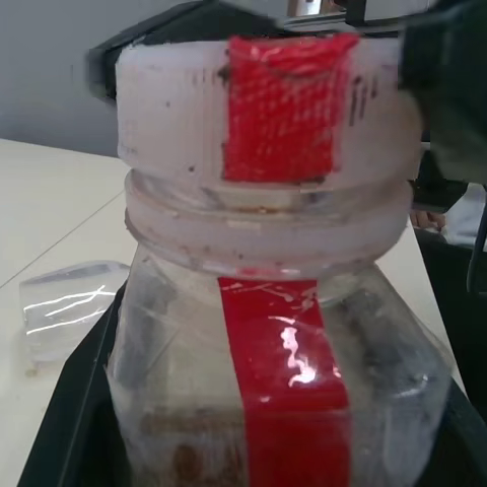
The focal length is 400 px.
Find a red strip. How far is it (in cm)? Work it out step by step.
Pixel: (287, 83)
Edges: (230, 105), (342, 110)
Size in the image = √((342 - 230)² + (110 - 105)²) = 112 px
Real size ≈ 1.7 cm
Distance from the camera = focal length × real size / size in the image = 400 × 1.7 / 112 = 6.1 cm
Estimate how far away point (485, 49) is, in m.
0.070
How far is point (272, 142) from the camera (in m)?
0.061
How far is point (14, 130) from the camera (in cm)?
80.6
